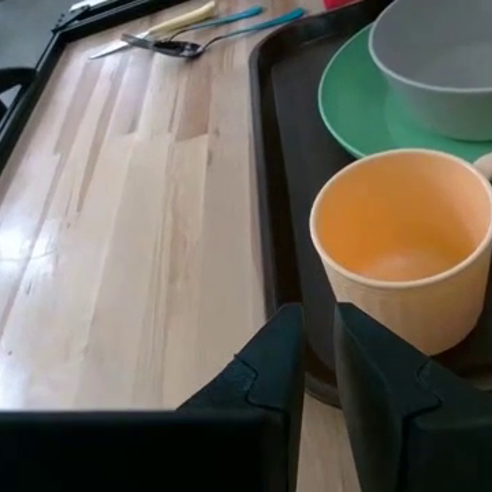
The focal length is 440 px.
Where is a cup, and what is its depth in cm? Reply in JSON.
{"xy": [409, 212], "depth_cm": 25.9}
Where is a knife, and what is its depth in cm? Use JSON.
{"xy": [163, 26], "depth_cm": 66.2}
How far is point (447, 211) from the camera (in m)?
0.24
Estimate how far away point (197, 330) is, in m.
0.32
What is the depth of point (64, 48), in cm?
75.2
